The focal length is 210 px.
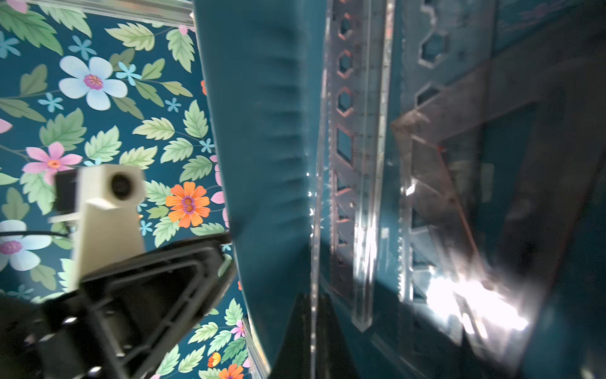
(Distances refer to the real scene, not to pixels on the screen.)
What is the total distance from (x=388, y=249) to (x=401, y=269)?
12mm

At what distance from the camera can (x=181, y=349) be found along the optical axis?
0.552 metres

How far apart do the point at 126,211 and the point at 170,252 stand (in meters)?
0.053

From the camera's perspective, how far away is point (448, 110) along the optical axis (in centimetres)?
8.2

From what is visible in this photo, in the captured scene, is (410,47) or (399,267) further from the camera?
(399,267)

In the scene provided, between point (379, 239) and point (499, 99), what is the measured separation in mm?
79

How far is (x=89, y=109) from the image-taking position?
40.1 centimetres

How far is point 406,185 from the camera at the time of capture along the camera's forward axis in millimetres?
101

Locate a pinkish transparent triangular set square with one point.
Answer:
(436, 183)

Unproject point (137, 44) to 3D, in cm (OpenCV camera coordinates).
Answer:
(-35.7, -26.6, 42.9)

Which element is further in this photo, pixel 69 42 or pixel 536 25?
pixel 69 42

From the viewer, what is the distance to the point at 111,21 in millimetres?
404

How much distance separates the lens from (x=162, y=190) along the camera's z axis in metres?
0.484

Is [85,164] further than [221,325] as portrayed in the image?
No

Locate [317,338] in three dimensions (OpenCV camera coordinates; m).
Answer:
(0.002, 0.047, 0.069)

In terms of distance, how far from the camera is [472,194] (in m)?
0.079

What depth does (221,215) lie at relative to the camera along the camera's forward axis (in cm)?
56.6

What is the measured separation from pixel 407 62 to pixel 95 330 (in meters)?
0.177
